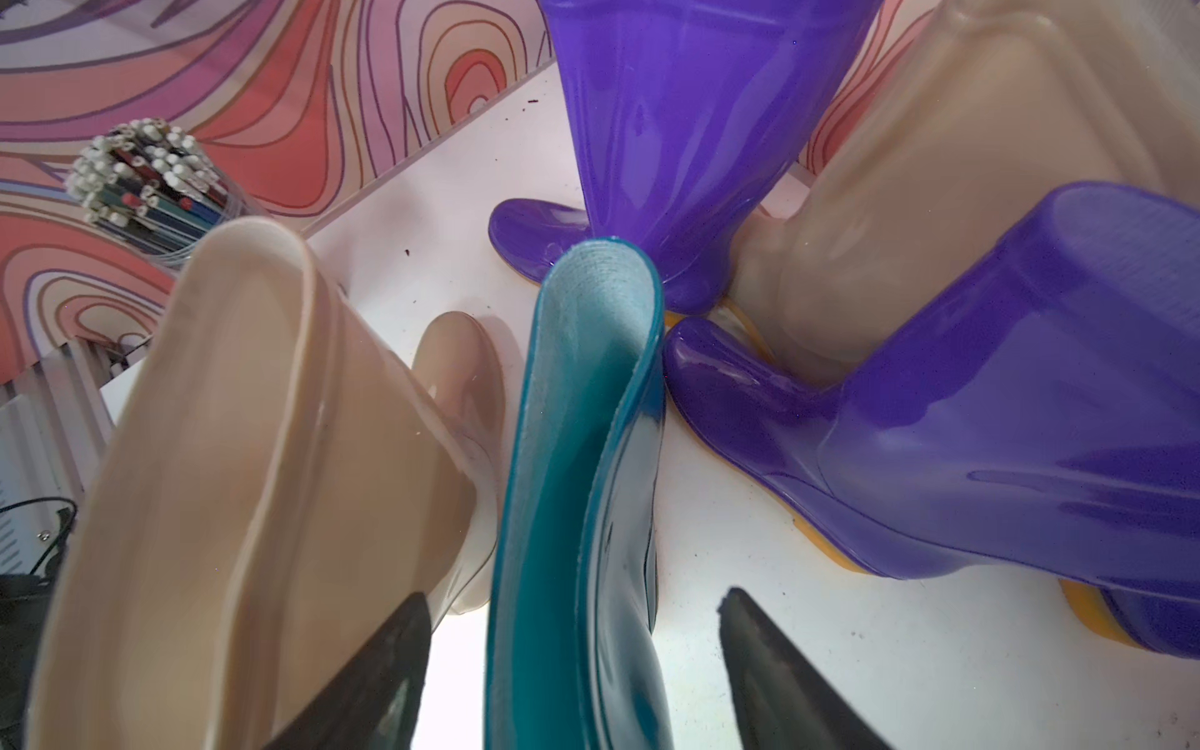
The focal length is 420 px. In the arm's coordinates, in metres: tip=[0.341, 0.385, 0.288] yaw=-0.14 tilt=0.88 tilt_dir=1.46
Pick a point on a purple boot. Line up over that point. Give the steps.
Purple boot: at (697, 84)
Where the gripper would land: (582, 613)
Gap right in the picture: about 0.056 m
Gap up in the picture: about 0.218 m
Picture right, in the arm's axes = (cos(yaw), sin(yaw)) = (cos(-0.14), sin(-0.14)) = (0.990, -0.140)
Picture up, in the arm's axes = (-sin(yaw), cos(yaw)) = (0.140, 0.990)
Move = gap right * picture right + gap up * picture up = 0.056 * (0.990, -0.140) + 0.218 * (0.140, 0.990) = (0.086, 0.208) m
New position = tip + move = (0.341, 0.385) + (0.086, 0.208) = (0.427, 0.593) m
Distance to move = sqrt(0.086^2 + 0.208^2) = 0.225 m
Lined up already (within 0.02 m)? 0.225 >= 0.02, so no
